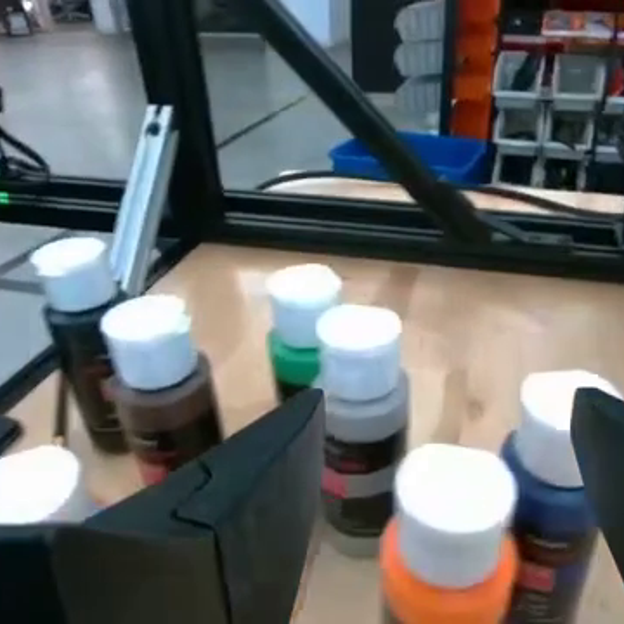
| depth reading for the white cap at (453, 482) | 0.127 m |
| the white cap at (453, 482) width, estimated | 0.024 m |
